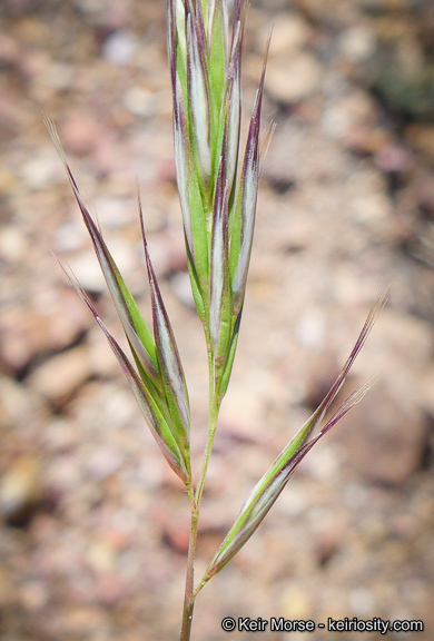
(1) How long does the purple-tipped spikelet near (146,348) measure from end to end (metres)? Roughly is fine. Return JSON.
Solution: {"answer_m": 0.02}
(2) How far off is the purple-tipped spikelet near (146,348) from whoever took this picture (metres)? Roughly is fine. Return JSON.
Solution: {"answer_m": 0.04}
